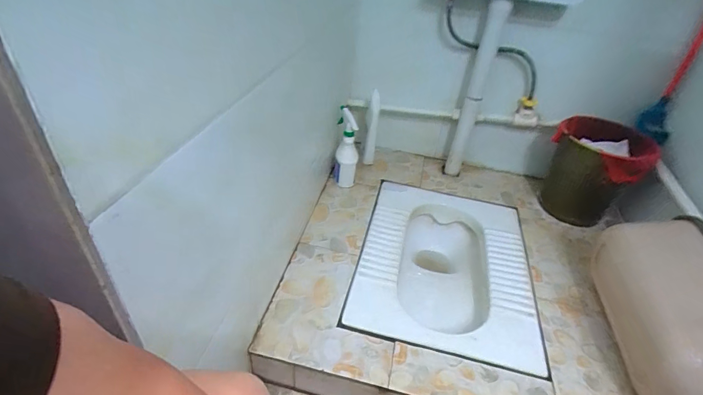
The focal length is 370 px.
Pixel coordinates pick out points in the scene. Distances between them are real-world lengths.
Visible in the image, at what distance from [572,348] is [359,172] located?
0.715 meters

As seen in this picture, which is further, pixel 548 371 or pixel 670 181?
pixel 670 181

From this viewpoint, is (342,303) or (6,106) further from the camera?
(342,303)

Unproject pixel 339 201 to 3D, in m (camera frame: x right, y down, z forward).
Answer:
(-0.034, 0.011, 1.053)

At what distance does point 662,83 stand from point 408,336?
3.209ft

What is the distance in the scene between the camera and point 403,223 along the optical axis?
3.386 feet

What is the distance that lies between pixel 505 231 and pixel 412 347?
48.5 cm

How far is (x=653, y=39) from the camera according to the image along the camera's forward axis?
97.2 centimetres

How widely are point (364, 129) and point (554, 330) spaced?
30.48 inches

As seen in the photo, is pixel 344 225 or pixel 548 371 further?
pixel 344 225

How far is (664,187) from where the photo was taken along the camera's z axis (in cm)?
91.5

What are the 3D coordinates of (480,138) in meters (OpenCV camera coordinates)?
(0.412, -0.188, 1.184)

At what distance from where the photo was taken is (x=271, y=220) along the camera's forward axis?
0.764m

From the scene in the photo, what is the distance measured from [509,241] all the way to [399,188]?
350 millimetres

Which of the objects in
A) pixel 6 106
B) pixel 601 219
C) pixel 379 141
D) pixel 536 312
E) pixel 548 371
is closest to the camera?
pixel 6 106

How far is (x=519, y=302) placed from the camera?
0.838m

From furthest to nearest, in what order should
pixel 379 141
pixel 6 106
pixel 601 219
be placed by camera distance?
pixel 379 141 → pixel 601 219 → pixel 6 106

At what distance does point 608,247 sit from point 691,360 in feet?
0.970

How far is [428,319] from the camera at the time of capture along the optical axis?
0.819 m

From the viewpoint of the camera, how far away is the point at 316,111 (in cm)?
96.0

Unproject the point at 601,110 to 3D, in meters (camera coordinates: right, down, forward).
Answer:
(0.738, -0.255, 1.088)

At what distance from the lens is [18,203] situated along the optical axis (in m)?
0.247

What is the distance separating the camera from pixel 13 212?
0.827ft
